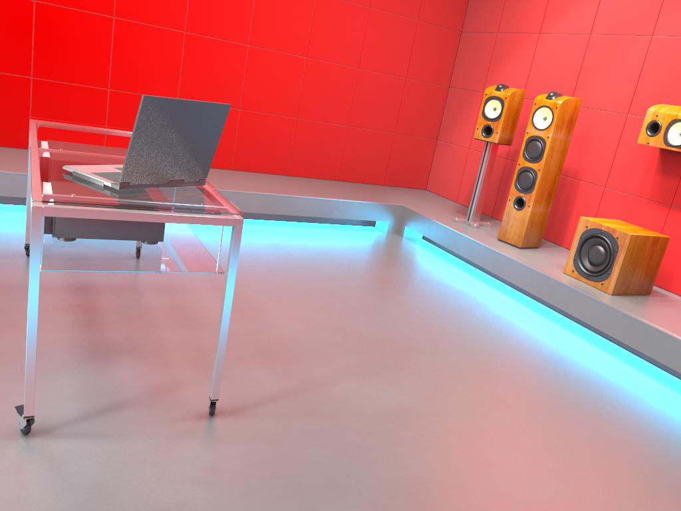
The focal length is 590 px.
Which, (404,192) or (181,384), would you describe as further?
(404,192)

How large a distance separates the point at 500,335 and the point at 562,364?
348 millimetres

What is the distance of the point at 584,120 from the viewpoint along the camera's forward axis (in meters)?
4.24

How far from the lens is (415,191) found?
567 cm

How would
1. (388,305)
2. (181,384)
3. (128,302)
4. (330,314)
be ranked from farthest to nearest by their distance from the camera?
(388,305) > (330,314) > (128,302) > (181,384)

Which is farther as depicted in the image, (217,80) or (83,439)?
(217,80)

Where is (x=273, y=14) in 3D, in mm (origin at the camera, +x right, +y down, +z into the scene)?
(-528, -1898, 4655)

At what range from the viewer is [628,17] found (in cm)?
395

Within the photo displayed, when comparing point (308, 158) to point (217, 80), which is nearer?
point (217, 80)

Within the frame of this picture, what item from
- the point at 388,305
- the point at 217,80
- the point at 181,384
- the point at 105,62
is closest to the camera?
the point at 181,384

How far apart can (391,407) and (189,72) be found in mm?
3333

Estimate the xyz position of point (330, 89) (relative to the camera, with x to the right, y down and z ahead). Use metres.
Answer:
(-0.09, -1.43, 5.08)

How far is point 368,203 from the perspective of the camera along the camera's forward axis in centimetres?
468

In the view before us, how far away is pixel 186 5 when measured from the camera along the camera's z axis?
435 cm

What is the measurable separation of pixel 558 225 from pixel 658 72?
3.97 ft

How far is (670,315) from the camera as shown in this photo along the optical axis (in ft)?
10.3

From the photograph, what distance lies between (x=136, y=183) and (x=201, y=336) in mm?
915

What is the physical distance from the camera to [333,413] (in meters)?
2.07

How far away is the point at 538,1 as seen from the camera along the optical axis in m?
4.65

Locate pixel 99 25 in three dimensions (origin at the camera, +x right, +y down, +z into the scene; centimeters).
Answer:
(-169, -162, 415)

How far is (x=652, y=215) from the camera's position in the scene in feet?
12.4

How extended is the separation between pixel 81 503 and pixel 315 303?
172 cm

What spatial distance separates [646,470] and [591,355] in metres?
1.02
